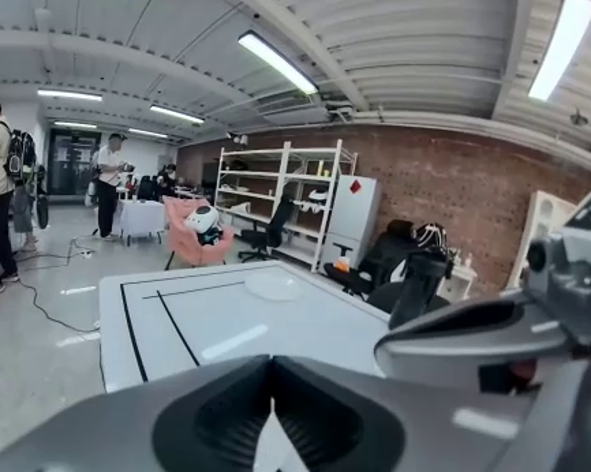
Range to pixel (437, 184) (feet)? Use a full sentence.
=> From where the picture was taken, pixel (437, 184) is about 8.7 ft away.
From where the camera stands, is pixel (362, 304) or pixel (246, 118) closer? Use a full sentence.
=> When pixel (362, 304) and pixel (246, 118) are compared by distance to the camera, the closer is pixel (362, 304).
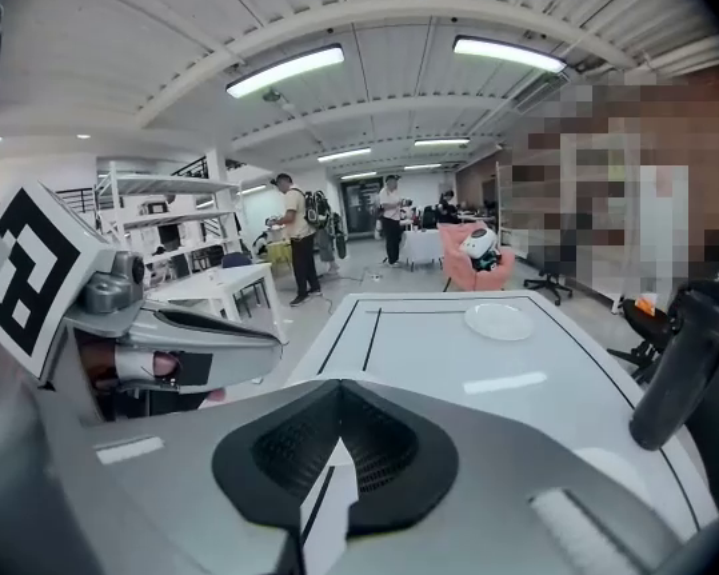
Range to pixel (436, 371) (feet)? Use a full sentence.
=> From where the picture was taken, pixel (436, 371) is about 1.0 ft away.
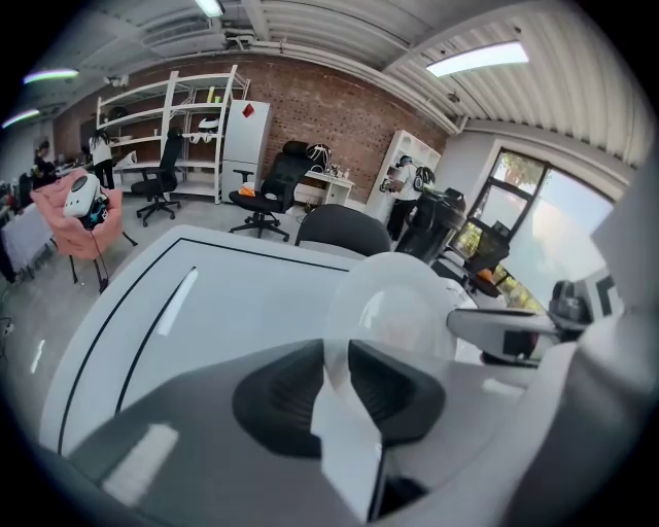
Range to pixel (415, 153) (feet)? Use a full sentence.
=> From where the picture was taken, pixel (415, 153) is about 7.6 ft away.
